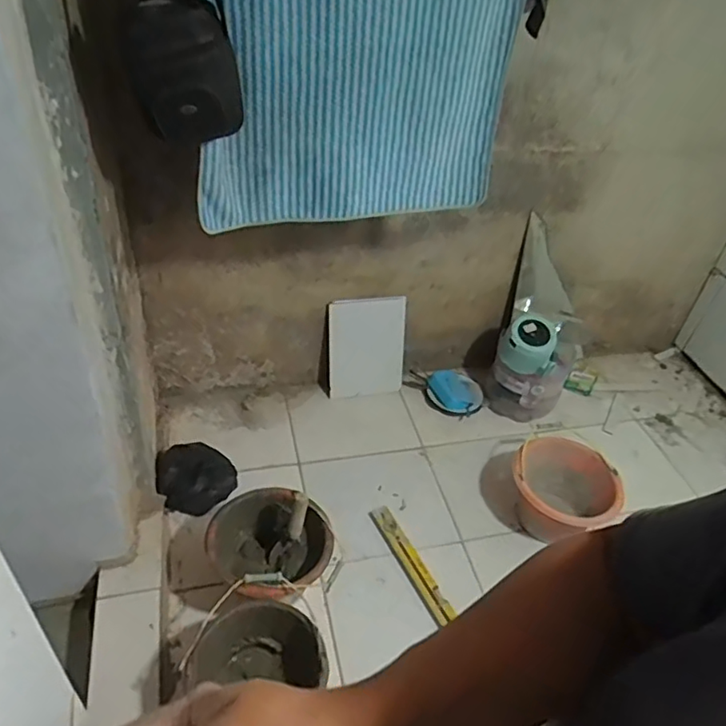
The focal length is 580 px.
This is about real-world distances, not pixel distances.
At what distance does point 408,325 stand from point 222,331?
66.6 cm

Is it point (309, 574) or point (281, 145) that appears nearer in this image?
point (281, 145)

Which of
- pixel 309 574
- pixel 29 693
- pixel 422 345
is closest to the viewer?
pixel 29 693

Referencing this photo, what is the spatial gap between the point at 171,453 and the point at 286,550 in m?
0.501

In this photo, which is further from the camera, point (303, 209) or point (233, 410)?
point (233, 410)

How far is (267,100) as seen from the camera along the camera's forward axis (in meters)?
1.093

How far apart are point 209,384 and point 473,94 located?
1265 millimetres

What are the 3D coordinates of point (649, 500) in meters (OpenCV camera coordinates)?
(1.044, 0.502, 2.106)

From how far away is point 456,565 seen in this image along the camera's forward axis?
1586 millimetres

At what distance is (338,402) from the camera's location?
2062mm

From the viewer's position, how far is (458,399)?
2.094m

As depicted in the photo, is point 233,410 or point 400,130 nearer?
point 400,130

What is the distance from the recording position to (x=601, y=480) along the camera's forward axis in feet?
5.480

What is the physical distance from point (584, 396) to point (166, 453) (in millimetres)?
1520

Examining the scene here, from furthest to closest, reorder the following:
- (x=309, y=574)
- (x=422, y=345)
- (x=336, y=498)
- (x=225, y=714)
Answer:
(x=422, y=345) → (x=336, y=498) → (x=309, y=574) → (x=225, y=714)

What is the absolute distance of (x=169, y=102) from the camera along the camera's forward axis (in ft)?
3.116

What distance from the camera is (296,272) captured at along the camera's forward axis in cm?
182.2

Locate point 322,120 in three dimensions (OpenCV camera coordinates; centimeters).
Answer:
(-8.0, -48.4, 115.2)

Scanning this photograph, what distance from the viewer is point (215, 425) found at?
6.310 ft

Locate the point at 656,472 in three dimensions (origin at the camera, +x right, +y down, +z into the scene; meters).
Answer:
(1.063, 0.395, 2.091)

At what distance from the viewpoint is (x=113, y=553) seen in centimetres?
147.8

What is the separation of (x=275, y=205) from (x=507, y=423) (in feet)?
3.885

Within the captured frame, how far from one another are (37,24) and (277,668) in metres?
1.303
